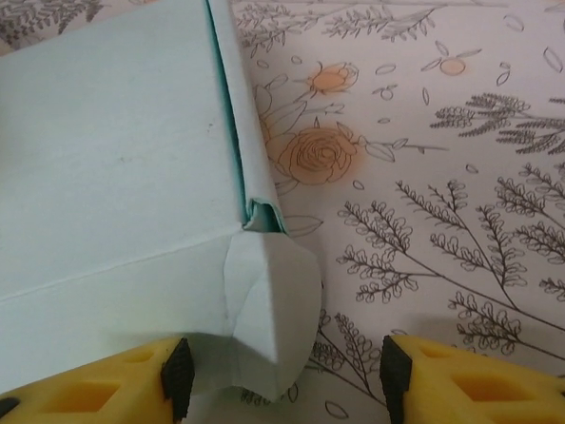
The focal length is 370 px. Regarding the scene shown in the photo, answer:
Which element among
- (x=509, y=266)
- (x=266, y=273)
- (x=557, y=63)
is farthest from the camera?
(x=557, y=63)

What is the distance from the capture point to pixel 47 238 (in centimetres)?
9.4

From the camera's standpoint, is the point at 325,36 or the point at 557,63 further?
the point at 325,36

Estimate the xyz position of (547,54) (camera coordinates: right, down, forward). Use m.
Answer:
(0.101, -0.060, 0.140)

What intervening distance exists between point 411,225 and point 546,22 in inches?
4.19

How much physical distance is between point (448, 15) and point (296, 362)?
0.156 meters

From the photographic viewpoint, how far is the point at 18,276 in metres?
0.091

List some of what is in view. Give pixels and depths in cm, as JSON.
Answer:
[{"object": "box", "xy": [100, 175], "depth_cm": 10.0}]

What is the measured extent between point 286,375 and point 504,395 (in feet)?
0.157

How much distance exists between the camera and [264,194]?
0.287 feet

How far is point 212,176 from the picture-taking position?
9.3 centimetres

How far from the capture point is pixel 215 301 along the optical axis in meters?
0.088

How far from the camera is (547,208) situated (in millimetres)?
113

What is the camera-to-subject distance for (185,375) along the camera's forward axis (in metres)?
0.090

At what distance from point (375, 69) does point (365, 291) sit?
0.308 feet

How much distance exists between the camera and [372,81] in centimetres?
15.1

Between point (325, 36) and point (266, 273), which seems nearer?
point (266, 273)

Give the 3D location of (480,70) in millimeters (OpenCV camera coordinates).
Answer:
(77, -55, 143)
